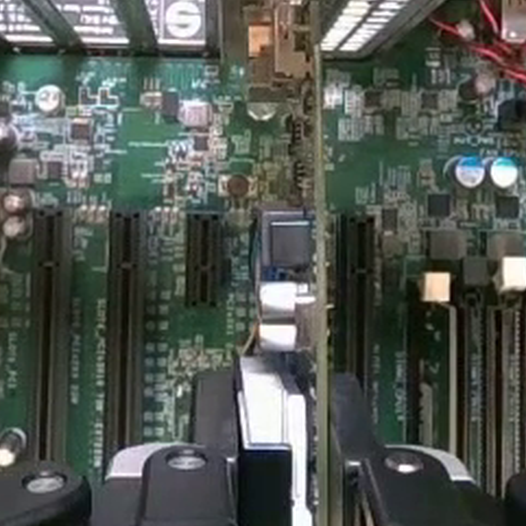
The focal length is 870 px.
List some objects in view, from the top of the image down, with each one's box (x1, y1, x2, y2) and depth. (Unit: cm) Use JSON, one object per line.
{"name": "black expansion slot", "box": [31, 207, 72, 463], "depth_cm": 22.0}
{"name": "black expansion slot", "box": [103, 210, 146, 463], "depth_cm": 22.3}
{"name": "black expansion slot", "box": [186, 212, 225, 308], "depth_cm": 22.6}
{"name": "black expansion slot", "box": [332, 214, 378, 395], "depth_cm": 22.6}

